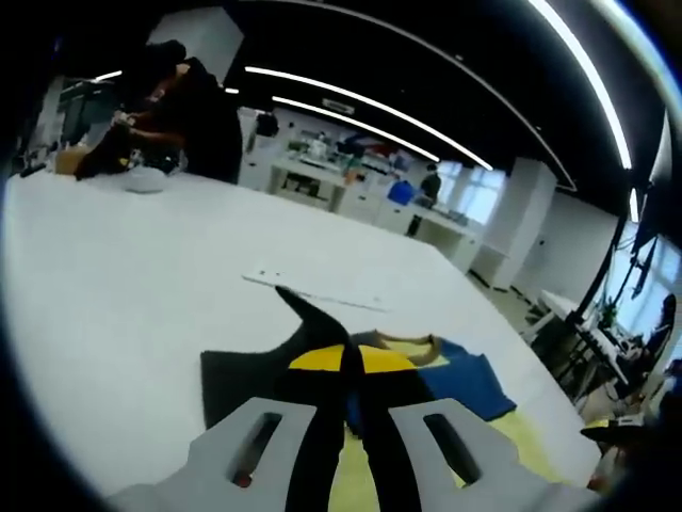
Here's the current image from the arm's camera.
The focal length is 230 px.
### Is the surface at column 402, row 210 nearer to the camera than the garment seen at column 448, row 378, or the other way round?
The garment seen at column 448, row 378 is closer.

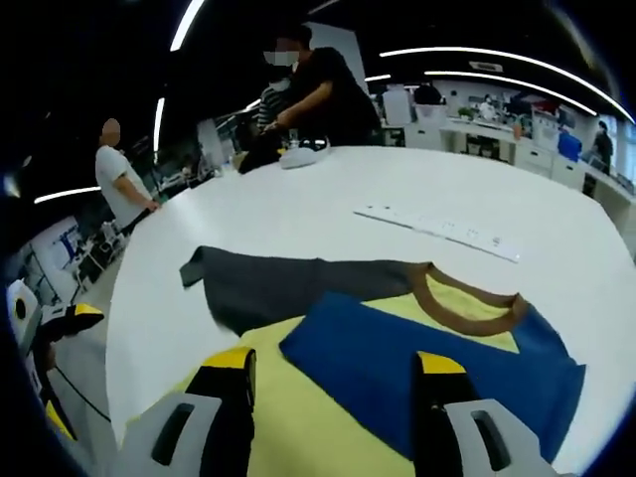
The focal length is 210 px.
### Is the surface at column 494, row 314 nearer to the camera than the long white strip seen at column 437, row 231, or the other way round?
The surface at column 494, row 314 is closer.

